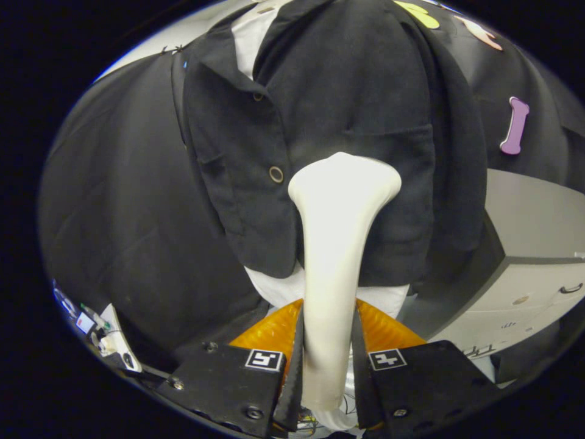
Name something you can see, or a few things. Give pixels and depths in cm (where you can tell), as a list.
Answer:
- grey cabinet (545,255)
- white shirt (252,34)
- dark buttoned jacket (325,110): 16.2 cm
- metal button (276,174): 23.0 cm
- white garment steamer (335,244)

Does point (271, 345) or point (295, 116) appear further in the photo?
point (295, 116)

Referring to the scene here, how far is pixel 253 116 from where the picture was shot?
207 millimetres

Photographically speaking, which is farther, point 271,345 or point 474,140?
point 474,140

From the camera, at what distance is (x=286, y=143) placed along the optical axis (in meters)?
0.209

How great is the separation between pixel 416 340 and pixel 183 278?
1172 mm

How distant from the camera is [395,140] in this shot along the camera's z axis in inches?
5.86

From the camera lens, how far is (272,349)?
0.075 metres

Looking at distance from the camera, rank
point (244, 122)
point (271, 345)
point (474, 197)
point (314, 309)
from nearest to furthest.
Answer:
point (271, 345), point (314, 309), point (474, 197), point (244, 122)

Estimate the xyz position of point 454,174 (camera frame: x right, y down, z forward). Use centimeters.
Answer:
(17.6, -6.1, 15.8)

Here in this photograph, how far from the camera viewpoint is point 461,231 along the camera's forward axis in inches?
6.92

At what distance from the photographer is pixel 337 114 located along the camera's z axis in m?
0.159

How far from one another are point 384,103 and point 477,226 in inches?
7.73

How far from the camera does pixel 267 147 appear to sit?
8.68 inches

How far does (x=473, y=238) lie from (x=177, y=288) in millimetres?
1253

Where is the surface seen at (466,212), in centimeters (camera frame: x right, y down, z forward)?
(19.9, -1.1, 16.1)

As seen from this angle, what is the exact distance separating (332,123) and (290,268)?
0.725 ft

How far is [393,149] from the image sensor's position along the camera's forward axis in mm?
155
